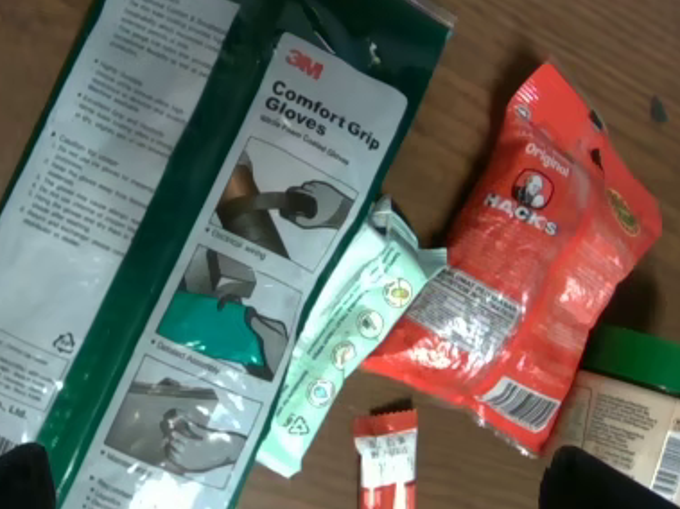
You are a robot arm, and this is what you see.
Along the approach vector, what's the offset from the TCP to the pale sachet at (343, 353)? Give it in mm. about 143 mm
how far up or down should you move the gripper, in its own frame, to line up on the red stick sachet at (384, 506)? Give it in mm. down by 160 mm
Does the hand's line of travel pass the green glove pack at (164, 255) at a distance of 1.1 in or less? no
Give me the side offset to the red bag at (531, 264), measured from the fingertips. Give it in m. right by 0.108 m
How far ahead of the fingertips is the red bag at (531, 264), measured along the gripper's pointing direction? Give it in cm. about 16.7 cm
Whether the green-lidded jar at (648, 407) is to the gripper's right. yes
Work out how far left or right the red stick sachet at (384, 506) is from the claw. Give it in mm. right by 46 mm
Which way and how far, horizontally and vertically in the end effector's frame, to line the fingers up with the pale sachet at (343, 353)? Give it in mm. right by 23 mm / down by 72 mm
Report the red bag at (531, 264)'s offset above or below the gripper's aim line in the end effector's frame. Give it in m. down by 0.040 m
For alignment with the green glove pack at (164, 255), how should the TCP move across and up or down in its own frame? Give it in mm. left by 50 mm / down by 22 mm
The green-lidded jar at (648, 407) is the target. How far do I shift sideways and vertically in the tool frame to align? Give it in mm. right by 163 mm / down by 99 mm
